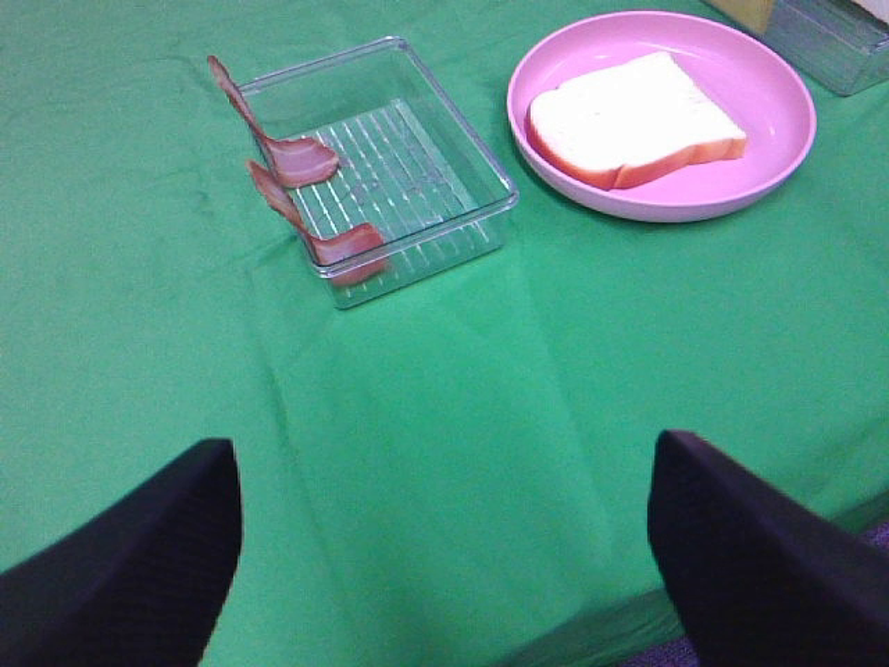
on the wrist cam picture how far up or down is the bread slice at <621, 125> from where the fingers aim
(in millimetres) A rough figure will do. Use signs: + is down. -18
How far the fingers are from the bacon at <300, 160> in millimetres? A rough figure will do. 416
Along the approach direction, how far is the bread slice at <621, 125> past the fingertips in millimetres? A rough figure will do. 386
